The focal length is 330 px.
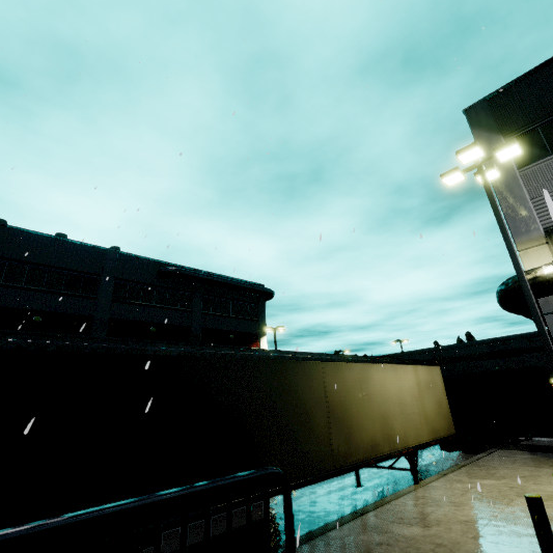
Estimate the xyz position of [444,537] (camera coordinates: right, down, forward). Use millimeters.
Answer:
(3332, 5129, 6891)

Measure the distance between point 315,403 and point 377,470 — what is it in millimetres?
8563

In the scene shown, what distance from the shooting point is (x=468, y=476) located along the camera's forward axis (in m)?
11.4

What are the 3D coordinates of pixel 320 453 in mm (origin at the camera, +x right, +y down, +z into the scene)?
(1043, 4149, 8132)

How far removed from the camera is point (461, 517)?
7904 mm

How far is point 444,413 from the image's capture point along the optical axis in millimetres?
13108

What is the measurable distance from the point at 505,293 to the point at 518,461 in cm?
653

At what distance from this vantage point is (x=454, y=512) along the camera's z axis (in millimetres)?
8261

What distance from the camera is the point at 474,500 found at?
8965mm

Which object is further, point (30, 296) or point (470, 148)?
point (30, 296)

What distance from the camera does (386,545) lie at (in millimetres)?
6767

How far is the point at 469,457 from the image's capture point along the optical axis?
52.6 feet

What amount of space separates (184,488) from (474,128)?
723 inches

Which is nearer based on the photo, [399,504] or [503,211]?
[399,504]

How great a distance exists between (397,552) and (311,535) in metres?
1.83

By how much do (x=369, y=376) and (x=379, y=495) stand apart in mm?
3948

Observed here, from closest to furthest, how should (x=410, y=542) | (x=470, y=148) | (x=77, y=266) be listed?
(x=410, y=542) < (x=470, y=148) < (x=77, y=266)

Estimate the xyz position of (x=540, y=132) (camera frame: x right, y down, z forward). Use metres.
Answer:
(10.92, -5.99, 13.20)

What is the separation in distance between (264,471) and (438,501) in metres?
10.1

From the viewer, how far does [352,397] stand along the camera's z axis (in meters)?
9.55

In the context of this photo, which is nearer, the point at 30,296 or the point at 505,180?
the point at 505,180

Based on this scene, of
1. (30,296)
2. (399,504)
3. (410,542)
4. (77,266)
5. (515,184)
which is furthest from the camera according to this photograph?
(77,266)

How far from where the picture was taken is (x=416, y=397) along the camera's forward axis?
12001 millimetres
